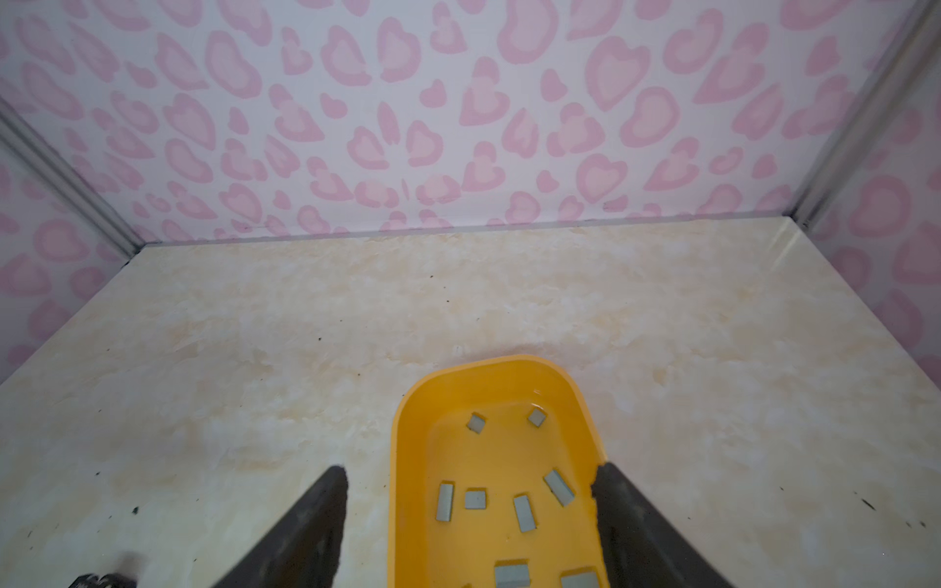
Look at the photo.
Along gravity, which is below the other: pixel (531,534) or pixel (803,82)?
pixel (531,534)
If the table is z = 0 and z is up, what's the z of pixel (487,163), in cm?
approximately 8.8 centimeters
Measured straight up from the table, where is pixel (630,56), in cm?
approximately 19.9 centimeters
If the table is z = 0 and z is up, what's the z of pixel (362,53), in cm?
approximately 23.6 centimeters
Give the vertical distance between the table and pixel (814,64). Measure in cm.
approximately 17.3 centimeters
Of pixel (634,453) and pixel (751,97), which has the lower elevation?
pixel (634,453)
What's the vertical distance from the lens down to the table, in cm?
approximately 33.5 centimeters
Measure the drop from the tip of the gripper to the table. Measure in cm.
approximately 23.2 centimeters
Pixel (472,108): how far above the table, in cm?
approximately 16.3 centimeters
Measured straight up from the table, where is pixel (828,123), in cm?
approximately 10.7 centimeters
